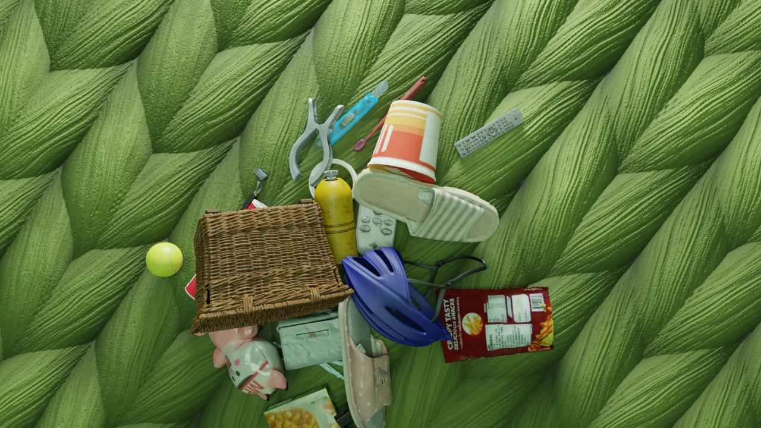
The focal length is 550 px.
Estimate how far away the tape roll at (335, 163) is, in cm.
103.8
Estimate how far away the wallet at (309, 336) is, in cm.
102.7
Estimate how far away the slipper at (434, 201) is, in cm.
98.5
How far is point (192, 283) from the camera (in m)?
1.008
